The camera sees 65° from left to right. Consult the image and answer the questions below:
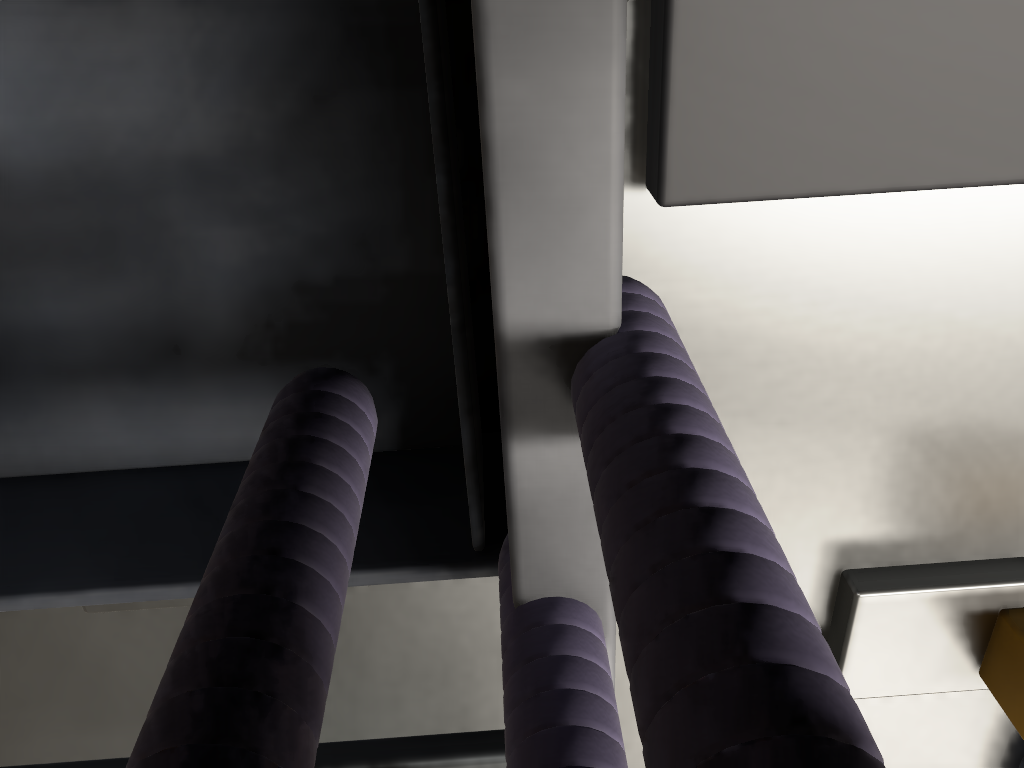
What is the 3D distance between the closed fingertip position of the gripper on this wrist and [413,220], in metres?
0.078

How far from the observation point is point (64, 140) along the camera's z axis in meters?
0.186

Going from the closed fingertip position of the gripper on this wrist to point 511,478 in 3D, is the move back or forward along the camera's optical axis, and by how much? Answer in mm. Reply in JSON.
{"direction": "back", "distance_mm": 24}

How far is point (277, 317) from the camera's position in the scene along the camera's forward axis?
0.211m

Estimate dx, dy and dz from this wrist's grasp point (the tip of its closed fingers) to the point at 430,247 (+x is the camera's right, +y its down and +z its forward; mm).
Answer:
(-17, -40, 62)

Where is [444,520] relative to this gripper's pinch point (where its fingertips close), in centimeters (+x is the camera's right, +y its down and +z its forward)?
(-1.4, 2.9, 6.5)

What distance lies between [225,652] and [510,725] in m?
0.050

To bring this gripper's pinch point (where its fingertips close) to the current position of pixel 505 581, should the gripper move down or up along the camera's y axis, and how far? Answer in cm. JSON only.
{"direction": "down", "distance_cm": 2.8}

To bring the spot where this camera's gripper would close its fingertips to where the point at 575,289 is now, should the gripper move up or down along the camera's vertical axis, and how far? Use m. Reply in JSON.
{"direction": "up", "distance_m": 0.018}

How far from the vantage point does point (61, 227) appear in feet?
0.644

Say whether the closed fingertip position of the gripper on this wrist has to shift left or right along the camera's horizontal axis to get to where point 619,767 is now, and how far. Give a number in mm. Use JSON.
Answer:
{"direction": "right", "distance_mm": 17}

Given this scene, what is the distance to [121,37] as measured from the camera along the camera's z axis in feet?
0.577

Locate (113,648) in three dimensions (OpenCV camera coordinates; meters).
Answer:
(-0.143, 0.095, 0.288)

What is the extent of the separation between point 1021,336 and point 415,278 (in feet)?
0.597

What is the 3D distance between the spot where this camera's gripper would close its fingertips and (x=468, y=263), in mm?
82

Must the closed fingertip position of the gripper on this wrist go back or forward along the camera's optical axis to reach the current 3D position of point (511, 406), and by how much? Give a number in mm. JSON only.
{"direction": "back", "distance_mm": 30}

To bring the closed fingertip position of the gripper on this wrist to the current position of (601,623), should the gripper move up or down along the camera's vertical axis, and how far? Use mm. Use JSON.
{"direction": "down", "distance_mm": 33}

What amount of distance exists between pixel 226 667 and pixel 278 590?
0.037 feet

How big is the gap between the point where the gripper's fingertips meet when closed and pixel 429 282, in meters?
0.076

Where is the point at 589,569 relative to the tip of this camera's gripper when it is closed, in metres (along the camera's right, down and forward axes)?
(0.015, 0.023, -0.015)
